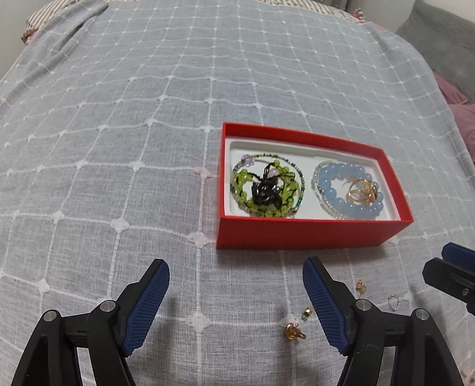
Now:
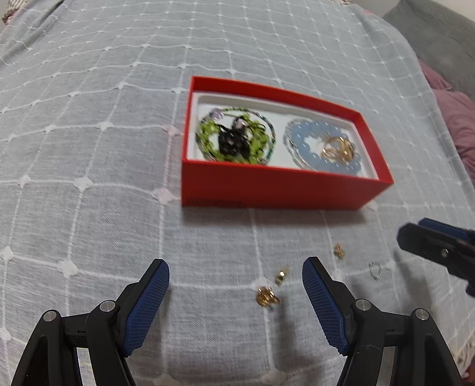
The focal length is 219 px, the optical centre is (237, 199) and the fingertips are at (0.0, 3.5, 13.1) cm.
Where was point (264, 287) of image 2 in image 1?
[291, 323]
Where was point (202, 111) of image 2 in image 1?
[235, 158]
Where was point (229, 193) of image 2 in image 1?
[262, 240]
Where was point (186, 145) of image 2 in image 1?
[223, 198]
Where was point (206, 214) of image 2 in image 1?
[240, 256]
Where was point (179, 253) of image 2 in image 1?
[215, 293]
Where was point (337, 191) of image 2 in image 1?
[361, 234]
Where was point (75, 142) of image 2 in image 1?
[108, 181]
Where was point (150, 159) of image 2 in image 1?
[184, 203]
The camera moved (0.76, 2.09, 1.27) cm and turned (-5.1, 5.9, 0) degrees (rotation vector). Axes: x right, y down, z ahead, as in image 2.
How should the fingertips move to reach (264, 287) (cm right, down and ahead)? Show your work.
In image 1: (291, 323)
Lens distortion: too large to triangulate
Estimated depth ≈ 14.8 cm
Right of the camera ≈ 1.9 cm
Down from the camera ≈ 6.4 cm
Offset = (right, down, depth) − fingertips = (1.9, 6.4, 14.8) − (0.0, 3.5, 13.1) = (1.9, 2.9, 1.7) cm
Between the fingers? no
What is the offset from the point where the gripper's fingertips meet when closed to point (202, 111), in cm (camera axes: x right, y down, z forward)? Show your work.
In image 1: (235, 158)
Lens distortion: too large to triangulate
Estimated depth ≈ 16.7 cm
Right of the camera ≈ -2.9 cm
Down from the camera ≈ -7.1 cm
Offset = (right, down, depth) − fingertips = (-2.9, -7.1, 16.7) − (0.0, 3.5, 13.1) = (-2.9, -10.6, 3.6) cm
Between the fingers? no
